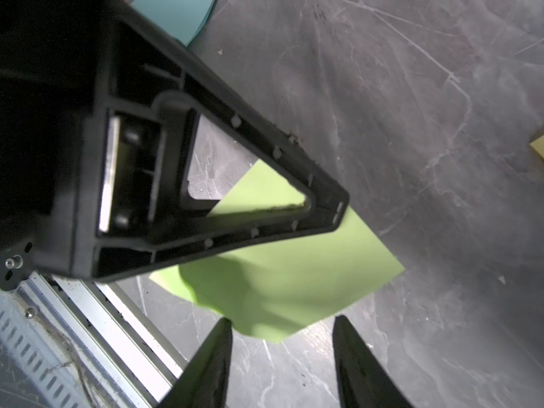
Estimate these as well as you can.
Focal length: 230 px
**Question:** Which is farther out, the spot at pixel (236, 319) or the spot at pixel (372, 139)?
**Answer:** The spot at pixel (372, 139)

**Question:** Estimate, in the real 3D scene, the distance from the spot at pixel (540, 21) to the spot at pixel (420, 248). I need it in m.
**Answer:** 0.178 meters

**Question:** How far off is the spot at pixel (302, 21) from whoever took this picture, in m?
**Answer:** 0.192 meters

